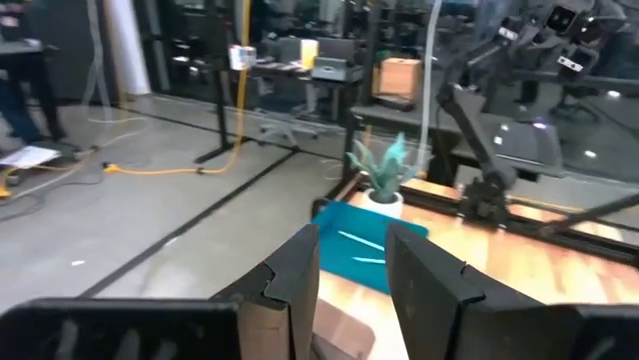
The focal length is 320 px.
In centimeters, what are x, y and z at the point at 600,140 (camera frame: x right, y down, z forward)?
(260.5, -40.3, 299.2)

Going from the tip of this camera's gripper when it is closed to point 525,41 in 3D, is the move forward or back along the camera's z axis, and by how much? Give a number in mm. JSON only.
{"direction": "forward", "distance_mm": 518}

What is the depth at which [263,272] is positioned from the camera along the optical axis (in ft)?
0.233

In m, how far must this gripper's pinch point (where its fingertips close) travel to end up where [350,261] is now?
0.650

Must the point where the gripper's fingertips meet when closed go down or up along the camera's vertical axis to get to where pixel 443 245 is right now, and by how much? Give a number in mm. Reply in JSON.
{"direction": "down", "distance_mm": 135}

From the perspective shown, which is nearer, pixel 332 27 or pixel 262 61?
pixel 262 61

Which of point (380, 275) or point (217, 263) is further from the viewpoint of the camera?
point (217, 263)

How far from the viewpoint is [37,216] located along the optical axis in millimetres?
2230

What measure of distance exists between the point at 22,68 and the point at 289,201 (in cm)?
246.7

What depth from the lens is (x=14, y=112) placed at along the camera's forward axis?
276.7cm

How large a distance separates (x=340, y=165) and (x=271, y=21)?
6.136 ft

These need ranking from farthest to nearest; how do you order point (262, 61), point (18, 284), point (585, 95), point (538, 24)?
1. point (585, 95)
2. point (262, 61)
3. point (18, 284)
4. point (538, 24)

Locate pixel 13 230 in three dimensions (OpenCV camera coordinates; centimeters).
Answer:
(-201.8, 30.6, 208.9)

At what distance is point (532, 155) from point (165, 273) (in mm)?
1892

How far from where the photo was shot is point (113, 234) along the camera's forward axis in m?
2.107

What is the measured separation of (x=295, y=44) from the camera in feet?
8.007

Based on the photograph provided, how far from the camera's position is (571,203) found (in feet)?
8.431

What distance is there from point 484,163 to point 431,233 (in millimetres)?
232

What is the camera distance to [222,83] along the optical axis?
291.5 centimetres

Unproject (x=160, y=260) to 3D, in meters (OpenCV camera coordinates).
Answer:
(-0.972, 0.460, 1.926)

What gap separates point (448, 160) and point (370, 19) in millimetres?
620

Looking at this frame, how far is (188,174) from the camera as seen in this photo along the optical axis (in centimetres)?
287.2

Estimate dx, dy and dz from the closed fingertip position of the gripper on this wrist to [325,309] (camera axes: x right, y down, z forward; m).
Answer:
(-0.003, 0.223, 0.511)

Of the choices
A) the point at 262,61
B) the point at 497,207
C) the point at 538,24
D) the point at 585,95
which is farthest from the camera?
the point at 585,95

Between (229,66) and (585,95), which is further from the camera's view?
(585,95)

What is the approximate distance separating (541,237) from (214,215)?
6.674 ft

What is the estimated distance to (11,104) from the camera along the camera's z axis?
2740 millimetres
